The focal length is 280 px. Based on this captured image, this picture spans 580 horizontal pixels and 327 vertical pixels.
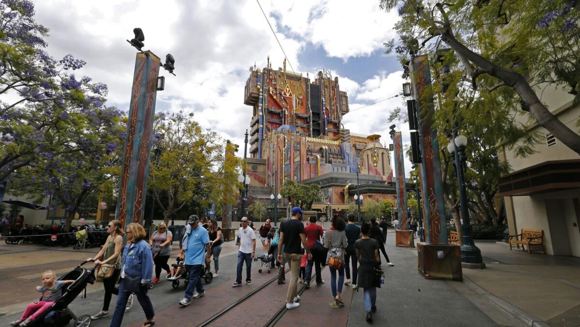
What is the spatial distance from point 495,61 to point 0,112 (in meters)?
16.3

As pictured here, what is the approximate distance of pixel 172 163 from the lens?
54.1ft

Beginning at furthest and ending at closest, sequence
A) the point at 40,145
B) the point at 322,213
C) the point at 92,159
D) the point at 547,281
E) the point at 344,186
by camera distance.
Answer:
the point at 344,186 > the point at 322,213 > the point at 92,159 > the point at 40,145 > the point at 547,281

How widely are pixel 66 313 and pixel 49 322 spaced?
0.81ft

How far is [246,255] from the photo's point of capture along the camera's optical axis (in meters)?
7.51

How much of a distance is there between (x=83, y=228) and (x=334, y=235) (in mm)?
15073

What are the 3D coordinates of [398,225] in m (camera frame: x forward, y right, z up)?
(27.98, 10.66, -6.03)

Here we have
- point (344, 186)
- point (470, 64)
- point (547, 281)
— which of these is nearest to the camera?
point (470, 64)

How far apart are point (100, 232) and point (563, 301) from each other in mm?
19463

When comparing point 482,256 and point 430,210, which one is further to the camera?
point 482,256

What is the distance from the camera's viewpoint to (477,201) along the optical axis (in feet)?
85.5

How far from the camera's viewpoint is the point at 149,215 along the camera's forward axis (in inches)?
1021

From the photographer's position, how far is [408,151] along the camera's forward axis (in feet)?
59.5

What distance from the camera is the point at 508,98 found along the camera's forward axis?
845cm

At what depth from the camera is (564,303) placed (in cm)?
561

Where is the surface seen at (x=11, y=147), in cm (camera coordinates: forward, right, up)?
(1025, -1002, 57)

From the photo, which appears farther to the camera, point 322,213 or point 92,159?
point 322,213

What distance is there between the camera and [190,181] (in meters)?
17.0

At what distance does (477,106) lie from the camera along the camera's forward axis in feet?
28.9

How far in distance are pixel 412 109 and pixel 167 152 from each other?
13.8 metres

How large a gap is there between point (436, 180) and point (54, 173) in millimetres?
15723

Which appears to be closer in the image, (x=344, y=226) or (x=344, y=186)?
(x=344, y=226)

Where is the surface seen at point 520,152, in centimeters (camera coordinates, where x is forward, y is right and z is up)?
(1099, 890, 41)
